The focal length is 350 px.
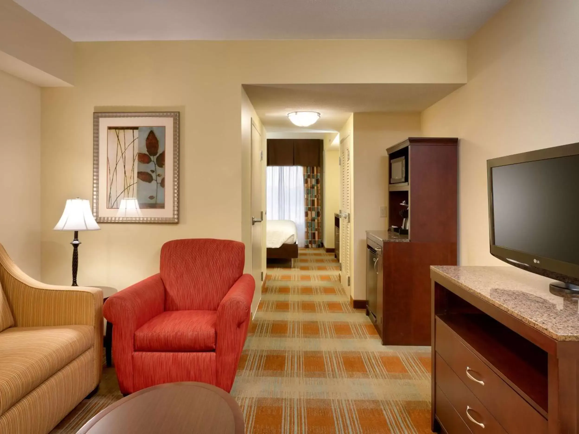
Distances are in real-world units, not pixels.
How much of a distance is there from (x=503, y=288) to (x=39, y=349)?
225 centimetres

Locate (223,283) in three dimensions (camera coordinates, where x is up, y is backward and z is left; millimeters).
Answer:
(-502, -2718, 493)

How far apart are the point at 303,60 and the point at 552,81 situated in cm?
186

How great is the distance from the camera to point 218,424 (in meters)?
1.30

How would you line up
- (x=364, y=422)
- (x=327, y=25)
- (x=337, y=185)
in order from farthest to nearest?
(x=337, y=185)
(x=327, y=25)
(x=364, y=422)

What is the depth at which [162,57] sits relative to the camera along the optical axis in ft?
10.2

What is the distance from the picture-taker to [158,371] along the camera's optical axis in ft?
7.06

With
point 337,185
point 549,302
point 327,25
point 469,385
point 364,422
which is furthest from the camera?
point 337,185

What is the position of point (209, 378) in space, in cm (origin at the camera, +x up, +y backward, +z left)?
(-97, -214, 47)

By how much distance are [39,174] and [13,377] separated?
82.4 inches

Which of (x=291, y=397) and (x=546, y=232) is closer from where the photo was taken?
(x=546, y=232)

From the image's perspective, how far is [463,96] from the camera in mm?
3007

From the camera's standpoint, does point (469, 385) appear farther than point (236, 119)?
No

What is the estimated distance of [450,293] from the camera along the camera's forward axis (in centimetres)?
192

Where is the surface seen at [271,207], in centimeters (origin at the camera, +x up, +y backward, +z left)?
(24, -868, 43)

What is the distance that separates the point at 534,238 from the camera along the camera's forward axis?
5.00ft

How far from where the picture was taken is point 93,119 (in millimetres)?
3126

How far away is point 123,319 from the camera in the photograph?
2.15 meters

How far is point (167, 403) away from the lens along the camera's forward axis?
144 cm

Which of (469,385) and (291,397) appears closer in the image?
(469,385)

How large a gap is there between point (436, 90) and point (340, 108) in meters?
1.01

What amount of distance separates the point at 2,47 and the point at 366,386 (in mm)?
3309

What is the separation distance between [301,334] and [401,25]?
2796mm
